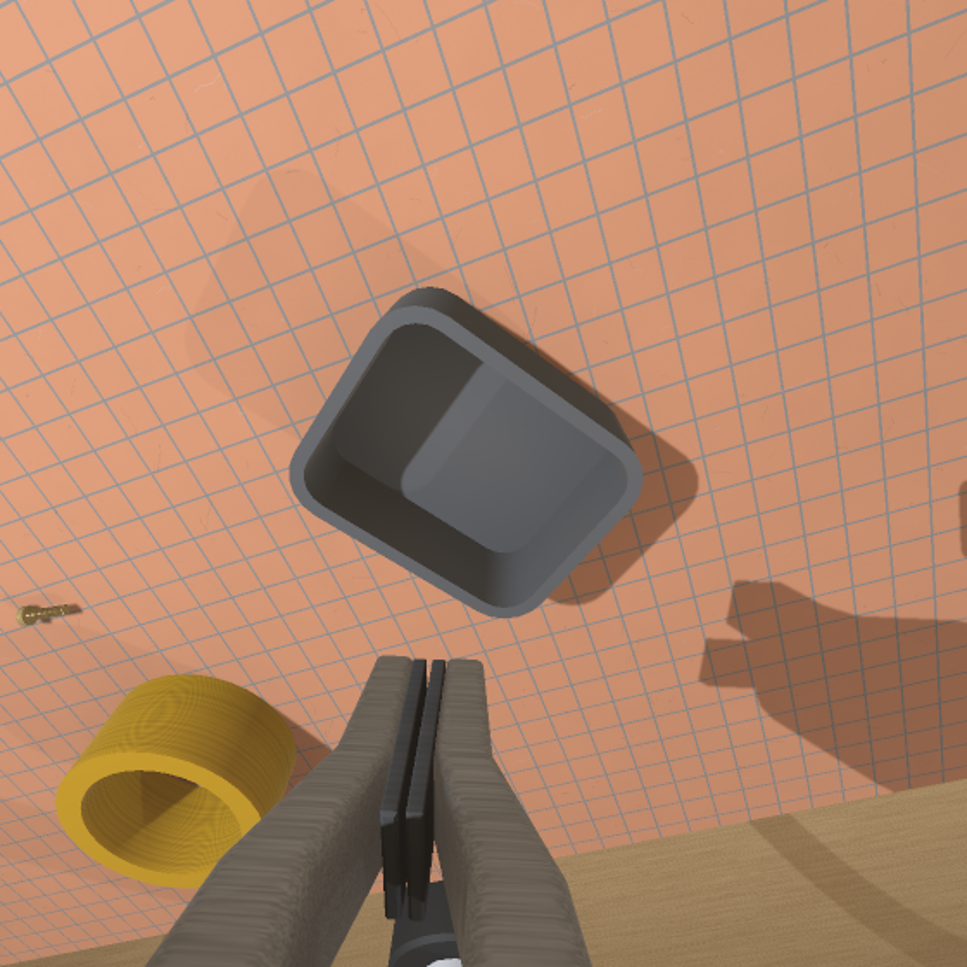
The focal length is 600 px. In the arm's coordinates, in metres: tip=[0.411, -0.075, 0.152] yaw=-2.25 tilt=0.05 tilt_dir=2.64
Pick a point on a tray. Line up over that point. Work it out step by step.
Tray: at (465, 456)
Spot straight below the gripper: (470, 419)
Error right in the image ≈ -0.002 m
Error up in the image ≈ -0.017 m
Image right, in the arm's axes = (cos(yaw), sin(yaw)) = (cos(-2.25), sin(-2.25)) = (-0.628, -0.778)
Image up, in the arm's axes = (-sin(yaw), cos(yaw)) = (0.778, -0.628)
Move = error right × image right + error up × image up = -0.002 × (-0.628, -0.778) + (-0.017) × (0.778, -0.628) = (-0.012, 0.012) m
New position = tip + move = (0.411, -0.075) + (-0.012, 0.012) = (0.399, -0.063) m
Length of the move = √((-0.012)² + 0.012²) = 0.017 m
Lined up before the move (within 0.02 m)? 0.017 < 0.02, so yes
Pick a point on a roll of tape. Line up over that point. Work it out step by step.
Roll of tape: at (166, 808)
Spot straight below the gripper: (470, 419)
Error right in the image ≈ -0.163 m
Error up in the image ≈ -0.227 m
Image right, in the arm's axes = (cos(yaw), sin(yaw)) = (cos(-2.25), sin(-2.25)) = (-0.628, -0.778)
Image up, in the arm's axes = (-sin(yaw), cos(yaw)) = (0.778, -0.628)
Move = error right × image right + error up × image up = -0.163 × (-0.628, -0.778) + (-0.227) × (0.778, -0.628) = (-0.074, 0.269) m
New position = tip + move = (0.411, -0.075) + (-0.074, 0.269) = (0.337, 0.194) m
Length of the move = √((-0.074)² + 0.269²) = 0.279 m
Lined up before the move (within 0.02 m)? 0.279 ≥ 0.02, so no
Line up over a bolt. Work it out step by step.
Bolt: at (33, 613)
Spot straight below the gripper: (470, 419)
Error right in the image ≈ -0.207 m
Error up in the image ≈ -0.104 m
Image right, in the arm's axes = (cos(yaw), sin(yaw)) = (cos(-2.25), sin(-2.25)) = (-0.628, -0.778)
Image up, in the arm's axes = (-sin(yaw), cos(yaw)) = (0.778, -0.628)
Move = error right × image right + error up × image up = -0.207 × (-0.628, -0.778) + (-0.104) × (0.778, -0.628) = (0.049, 0.226) m
New position = tip + move = (0.411, -0.075) + (0.049, 0.226) = (0.460, 0.151) m
Length of the move = √(0.049² + 0.226²) = 0.231 m
Lined up before the move (within 0.02 m)? 0.231 ≥ 0.02, so no
